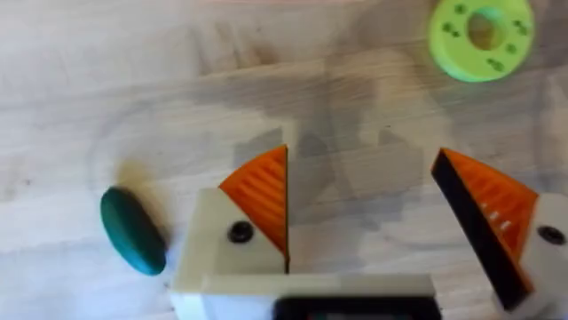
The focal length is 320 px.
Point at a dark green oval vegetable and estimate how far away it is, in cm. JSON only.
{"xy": [131, 228], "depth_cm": 29.1}
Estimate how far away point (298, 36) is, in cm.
31.2
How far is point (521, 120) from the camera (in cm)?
32.8
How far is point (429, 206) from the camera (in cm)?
32.3
